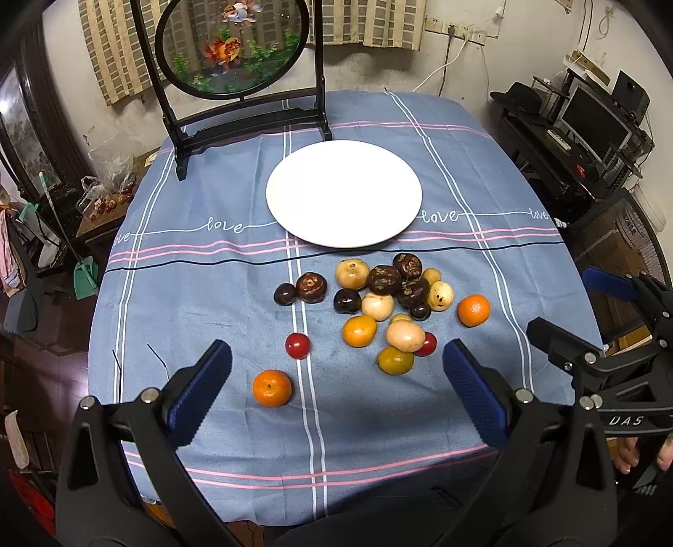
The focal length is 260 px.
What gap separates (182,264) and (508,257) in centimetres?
53.8

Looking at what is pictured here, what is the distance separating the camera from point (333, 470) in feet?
0.740

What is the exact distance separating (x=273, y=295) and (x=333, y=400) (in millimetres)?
162

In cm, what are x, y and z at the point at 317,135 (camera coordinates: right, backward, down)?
(-4.3, -54.0, -30.2)

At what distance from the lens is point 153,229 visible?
1.308 feet

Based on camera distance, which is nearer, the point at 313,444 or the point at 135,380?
the point at 313,444

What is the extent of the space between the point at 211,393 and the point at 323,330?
0.243 metres

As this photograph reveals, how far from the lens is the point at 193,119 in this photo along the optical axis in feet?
1.432

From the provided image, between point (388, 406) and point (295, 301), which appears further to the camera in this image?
point (295, 301)

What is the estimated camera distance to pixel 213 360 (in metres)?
0.093

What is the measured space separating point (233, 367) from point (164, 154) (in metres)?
0.568

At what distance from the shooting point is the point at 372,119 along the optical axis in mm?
554

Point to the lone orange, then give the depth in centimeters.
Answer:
[271,388], 25.9 centimeters

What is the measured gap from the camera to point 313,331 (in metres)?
0.326

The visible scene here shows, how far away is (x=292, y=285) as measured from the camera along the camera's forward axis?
0.338m

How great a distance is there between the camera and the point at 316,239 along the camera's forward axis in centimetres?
36.2

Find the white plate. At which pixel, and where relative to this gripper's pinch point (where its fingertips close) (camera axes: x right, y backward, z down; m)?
[294, 168], offset (-0.078, -0.319, -0.217)

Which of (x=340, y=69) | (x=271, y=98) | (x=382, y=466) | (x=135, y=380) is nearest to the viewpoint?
(x=382, y=466)

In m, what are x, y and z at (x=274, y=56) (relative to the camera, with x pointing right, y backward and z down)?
(-0.123, -0.375, -0.418)
